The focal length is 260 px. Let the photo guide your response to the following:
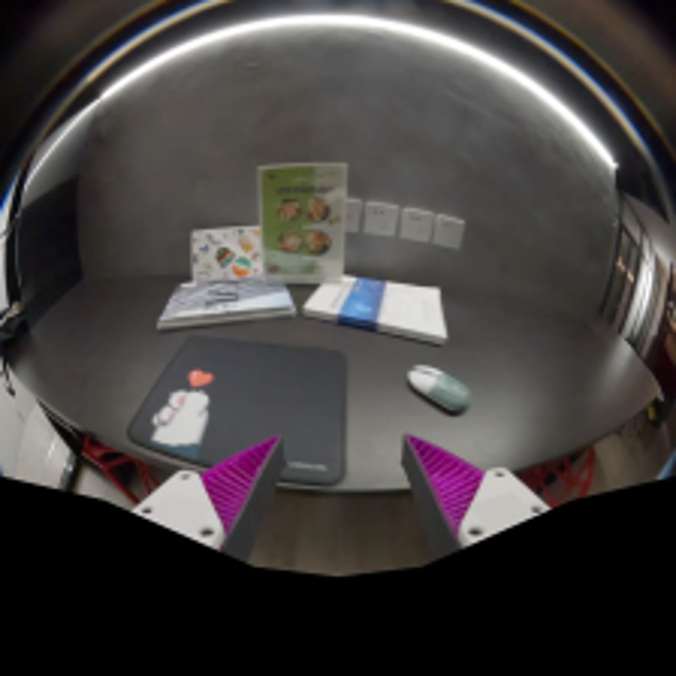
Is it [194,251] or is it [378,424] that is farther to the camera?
[194,251]

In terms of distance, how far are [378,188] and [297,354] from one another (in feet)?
1.577

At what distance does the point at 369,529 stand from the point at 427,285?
100.4cm

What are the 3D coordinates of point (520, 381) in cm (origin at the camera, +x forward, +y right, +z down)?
(43.3, 36.7, 9.0)

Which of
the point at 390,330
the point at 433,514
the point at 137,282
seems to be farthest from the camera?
the point at 137,282

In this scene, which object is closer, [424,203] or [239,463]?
[239,463]

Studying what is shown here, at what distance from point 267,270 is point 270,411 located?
434 mm

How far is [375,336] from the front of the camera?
51.8 cm

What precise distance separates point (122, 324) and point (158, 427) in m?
0.358

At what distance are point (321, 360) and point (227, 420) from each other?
18.4cm

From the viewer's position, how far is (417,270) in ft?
2.388

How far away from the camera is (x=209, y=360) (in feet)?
1.312

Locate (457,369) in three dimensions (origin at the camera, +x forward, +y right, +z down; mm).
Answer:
(451, 219, 60)

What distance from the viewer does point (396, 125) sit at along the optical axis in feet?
1.649

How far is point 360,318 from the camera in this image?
525 mm

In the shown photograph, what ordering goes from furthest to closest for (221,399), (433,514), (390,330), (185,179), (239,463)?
(185,179) → (390,330) → (221,399) → (239,463) → (433,514)

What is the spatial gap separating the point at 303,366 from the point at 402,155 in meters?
0.582

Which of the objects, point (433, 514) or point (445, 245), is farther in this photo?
point (445, 245)

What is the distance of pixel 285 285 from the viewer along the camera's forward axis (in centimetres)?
68.1

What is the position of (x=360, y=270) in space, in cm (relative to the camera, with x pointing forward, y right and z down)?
(72.9, 6.3, -19.0)

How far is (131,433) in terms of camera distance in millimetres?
250

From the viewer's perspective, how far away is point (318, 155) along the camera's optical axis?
0.557 meters

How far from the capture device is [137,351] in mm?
391
